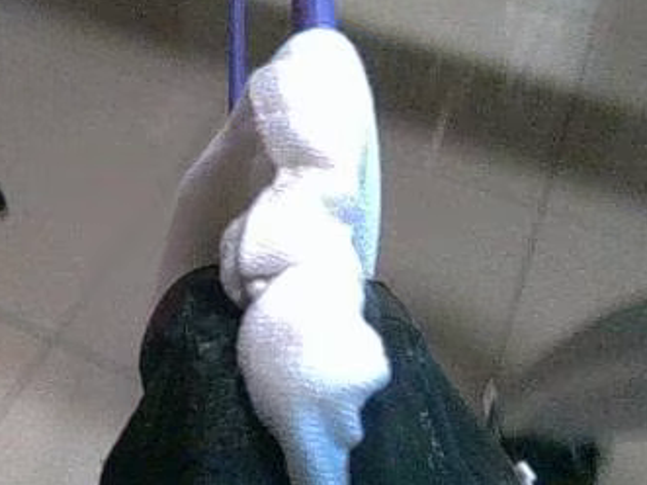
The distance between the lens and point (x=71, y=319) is 102.1 cm.
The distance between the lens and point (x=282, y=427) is 6.2 cm.
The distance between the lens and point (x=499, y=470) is 6.6 cm.
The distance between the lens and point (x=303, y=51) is 8.0 cm.
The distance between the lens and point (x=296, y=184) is 7.5 cm.
